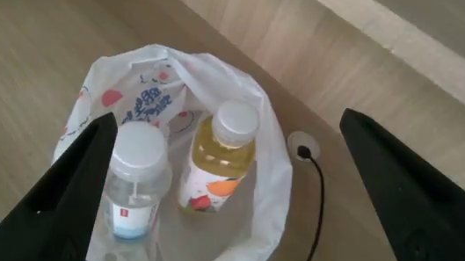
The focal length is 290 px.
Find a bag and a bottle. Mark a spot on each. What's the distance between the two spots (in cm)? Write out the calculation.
Bag: pixel (162, 86), depth ~ 37.6 cm
Bottle: pixel (221, 150), depth ~ 25.8 cm
Offset in the image plane ~ 10.5 cm
Depth offset = 37.6 - 25.8 = 11.8 cm
Total distance = sqrt(offset in the image plane**2 + depth offset**2) = sqrt(10.5**2 + 11.8**2) = 15.8 cm
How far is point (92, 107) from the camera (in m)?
0.32
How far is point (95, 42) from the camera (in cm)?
50.2
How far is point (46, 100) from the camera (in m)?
0.42
